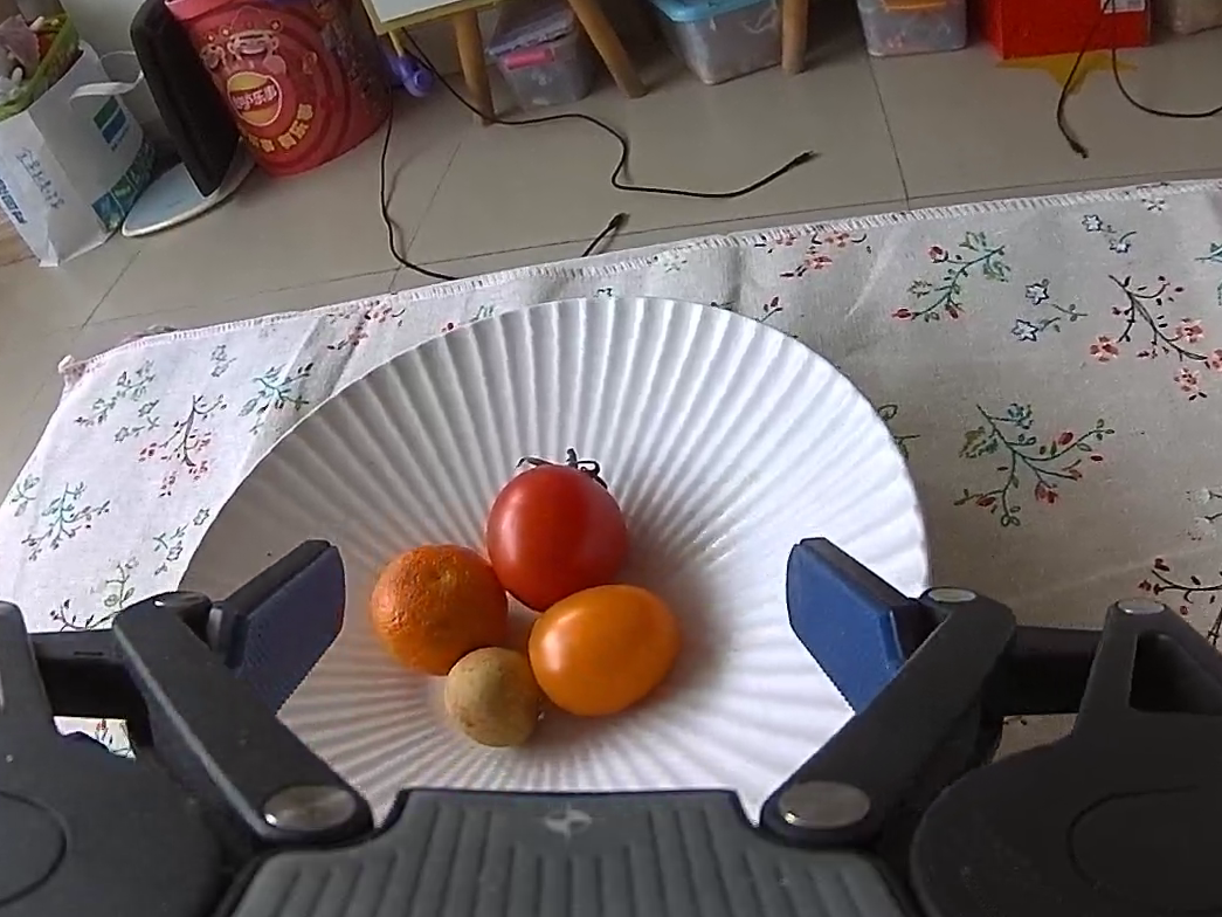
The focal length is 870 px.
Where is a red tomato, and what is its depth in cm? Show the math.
Pixel: (556, 524)
Edge pixels: (488, 559), (616, 504)
Span in the image = √((616 - 488)² + (559 - 504)²) = 139 px
True span ≈ 3.7 cm
Depth = focal length × true span / span in the image = 870 × 3.7 / 139 = 23.2 cm
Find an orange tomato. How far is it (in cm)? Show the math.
Pixel: (601, 646)
Edge pixels: (538, 681), (672, 614)
Span in the image = √((672 - 538)² + (681 - 614)²) = 150 px
True span ≈ 3.7 cm
Depth = focal length × true span / span in the image = 870 × 3.7 / 150 = 21.5 cm
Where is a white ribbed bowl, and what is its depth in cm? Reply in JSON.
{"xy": [731, 445], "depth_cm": 23.9}
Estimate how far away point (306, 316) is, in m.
0.399
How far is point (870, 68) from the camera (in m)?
1.052
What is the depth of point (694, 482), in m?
0.241
